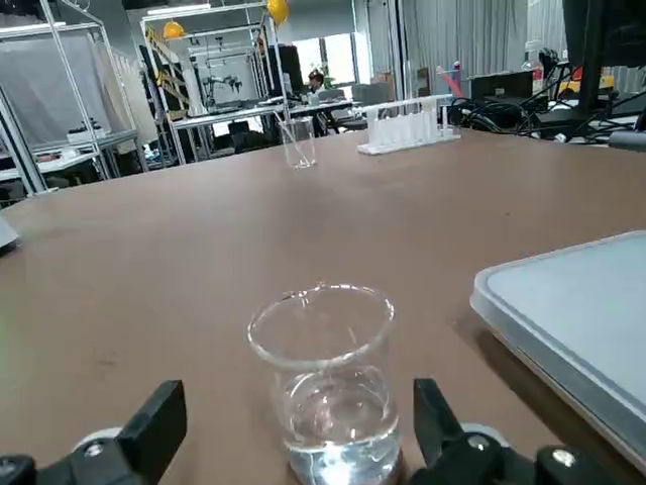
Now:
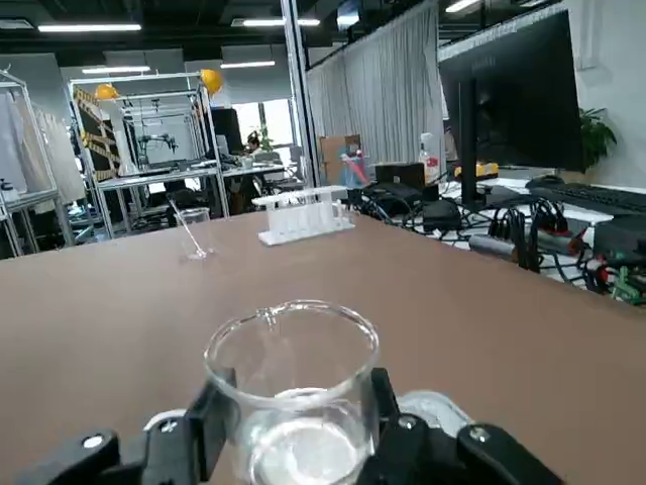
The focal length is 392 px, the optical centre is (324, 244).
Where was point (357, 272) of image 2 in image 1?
[483, 169]
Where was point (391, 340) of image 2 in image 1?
[553, 215]
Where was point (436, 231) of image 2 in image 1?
[559, 136]
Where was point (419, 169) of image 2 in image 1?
[527, 77]
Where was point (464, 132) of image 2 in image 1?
[590, 29]
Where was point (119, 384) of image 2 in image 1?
[275, 251]
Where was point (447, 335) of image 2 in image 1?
[621, 210]
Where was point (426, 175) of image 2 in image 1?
[533, 86]
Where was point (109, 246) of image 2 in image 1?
[206, 165]
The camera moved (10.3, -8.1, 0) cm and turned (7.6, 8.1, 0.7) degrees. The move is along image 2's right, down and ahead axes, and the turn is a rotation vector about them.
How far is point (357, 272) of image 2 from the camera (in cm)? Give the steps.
Same point in image 1: (483, 169)
Lens distortion: small
Corrected for the turn = (483, 169) rotated by (-7.6, -8.1, -0.7) degrees = (419, 223)
Shift in x = 419 - 357 = 62 px
Pixels from centre = 419 - 324 = 95 px
Depth = (focal length * move right - pixels from centre * move ahead) / shift = (392 * 10.3 - 95 * 0) / 62 = (4037.6 - 0) / 62 = 4037.6 / 62 = 65.1 cm
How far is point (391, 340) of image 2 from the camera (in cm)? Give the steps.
Same point in image 1: (553, 215)
Lens distortion: small
Corrected for the turn = (553, 215) rotated by (-7.6, -8.1, -0.7) degrees = (484, 265)
Shift in x = 484 - 391 = 93 px
Pixels from centre = 484 - 324 = 160 px
Depth = (focal length * move right - pixels from centre * move ahead) / shift = (392 * 10.3 - 160 * 0) / 93 = (4037.6 - 0) / 93 = 4037.6 / 93 = 43.4 cm
